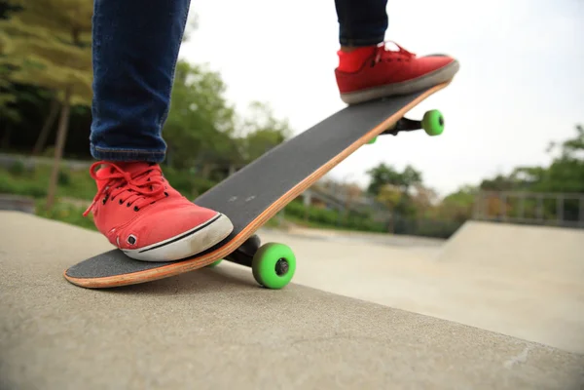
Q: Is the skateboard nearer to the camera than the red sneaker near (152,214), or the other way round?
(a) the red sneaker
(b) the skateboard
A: a
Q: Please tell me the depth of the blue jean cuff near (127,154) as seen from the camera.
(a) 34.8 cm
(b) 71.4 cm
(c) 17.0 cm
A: b
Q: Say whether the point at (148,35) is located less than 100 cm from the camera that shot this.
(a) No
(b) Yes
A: b
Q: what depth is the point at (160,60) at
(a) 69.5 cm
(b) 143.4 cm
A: a
